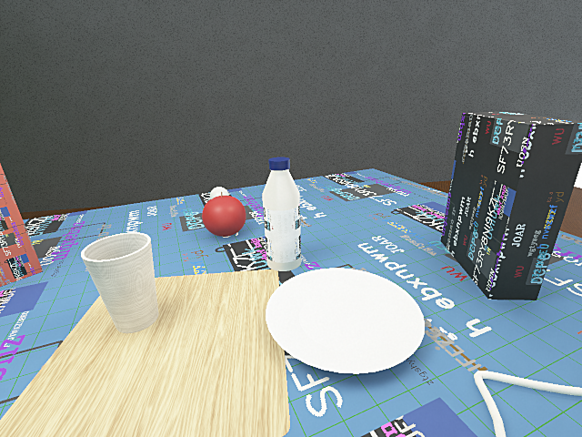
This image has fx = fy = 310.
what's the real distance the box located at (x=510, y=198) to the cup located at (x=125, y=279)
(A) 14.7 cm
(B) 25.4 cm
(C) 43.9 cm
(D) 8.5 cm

C

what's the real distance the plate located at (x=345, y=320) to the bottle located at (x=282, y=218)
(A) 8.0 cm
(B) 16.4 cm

B

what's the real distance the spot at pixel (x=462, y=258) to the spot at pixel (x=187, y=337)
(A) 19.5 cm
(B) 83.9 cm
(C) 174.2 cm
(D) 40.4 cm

D

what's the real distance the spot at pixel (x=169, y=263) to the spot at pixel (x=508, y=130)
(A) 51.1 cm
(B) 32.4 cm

A

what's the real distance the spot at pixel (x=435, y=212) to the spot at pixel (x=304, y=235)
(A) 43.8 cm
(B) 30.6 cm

B

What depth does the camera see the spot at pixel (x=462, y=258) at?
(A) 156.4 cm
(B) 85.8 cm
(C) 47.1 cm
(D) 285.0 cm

C

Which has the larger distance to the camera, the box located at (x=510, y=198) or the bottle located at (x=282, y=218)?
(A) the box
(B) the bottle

B

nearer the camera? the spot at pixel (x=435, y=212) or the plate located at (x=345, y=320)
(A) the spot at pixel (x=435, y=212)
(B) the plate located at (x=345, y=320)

B

